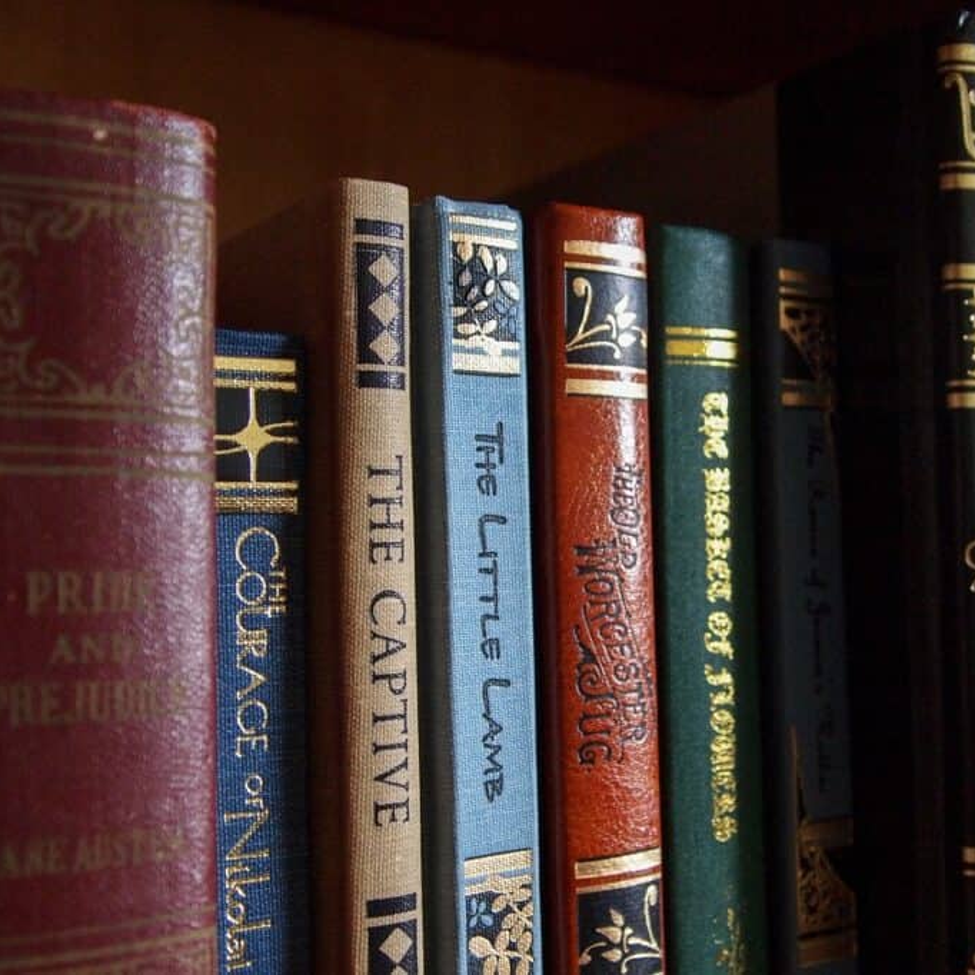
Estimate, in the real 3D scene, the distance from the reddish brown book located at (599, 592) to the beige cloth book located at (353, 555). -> Around 5.0 centimetres.
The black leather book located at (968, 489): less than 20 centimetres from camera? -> No.
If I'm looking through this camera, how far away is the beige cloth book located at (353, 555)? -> Around 37.8 centimetres.
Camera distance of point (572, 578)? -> Around 40.1 centimetres.
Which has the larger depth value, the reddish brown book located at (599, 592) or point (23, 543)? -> The reddish brown book located at (599, 592).
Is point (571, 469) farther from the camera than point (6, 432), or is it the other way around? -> Point (571, 469).
